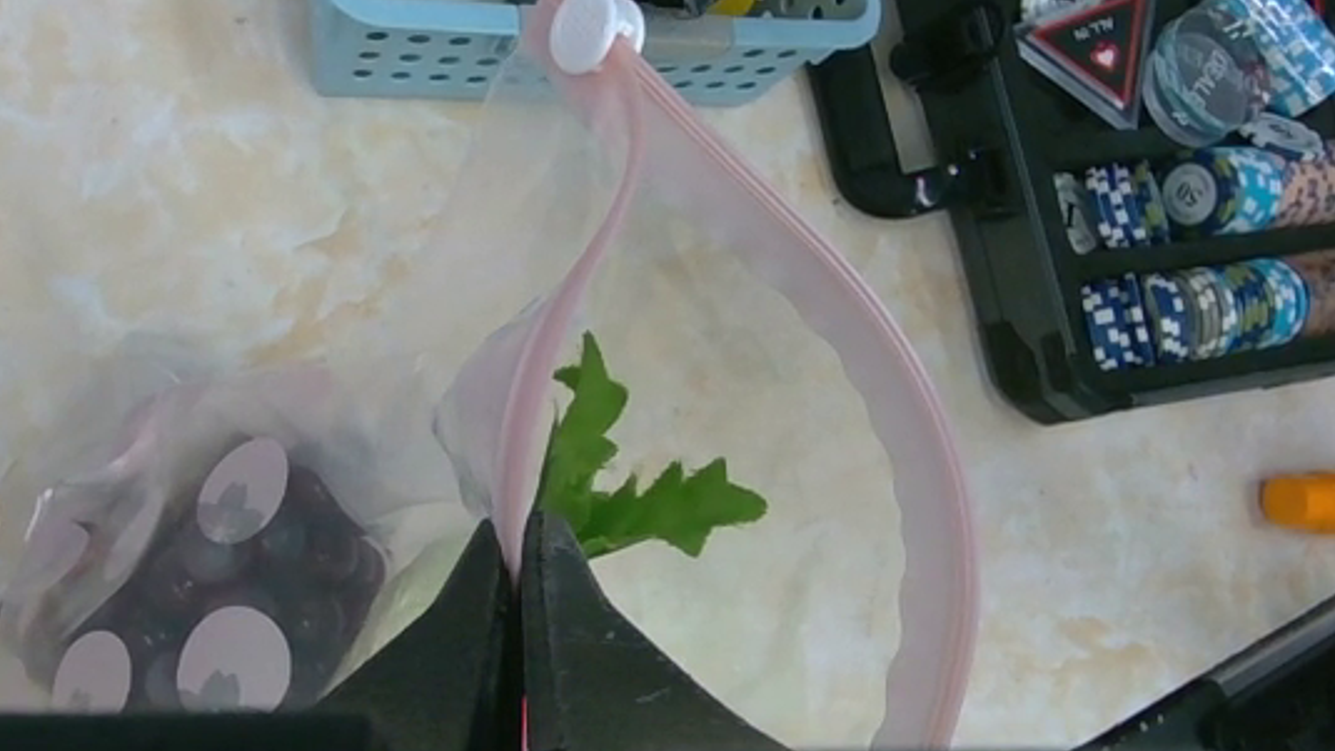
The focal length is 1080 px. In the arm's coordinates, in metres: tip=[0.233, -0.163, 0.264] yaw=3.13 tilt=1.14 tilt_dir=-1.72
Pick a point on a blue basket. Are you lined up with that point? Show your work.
Blue basket: at (407, 48)
Spot straight below the gripper: (314, 617)
Error right in the picture ≈ 0.014 m
Error up in the picture ≈ 0.192 m
Picture right, in the arm's axes = (cos(yaw), sin(yaw)) = (cos(3.13), sin(3.13)) = (-1.000, 0.012)
Picture up, in the arm's axes = (-sin(yaw), cos(yaw)) = (-0.012, -1.000)
Move = error right × picture right + error up × picture up = 0.014 × (-1.000, 0.012) + 0.192 × (-0.012, -1.000) = (-0.016, -0.192) m
New position = tip + move = (0.233, -0.163) + (-0.016, -0.192) = (0.217, -0.355) m
Length of the move = √((-0.016)² + (-0.192)²) = 0.193 m
Lined up (within 0.02 m)? 0.193 ≥ 0.02, so no
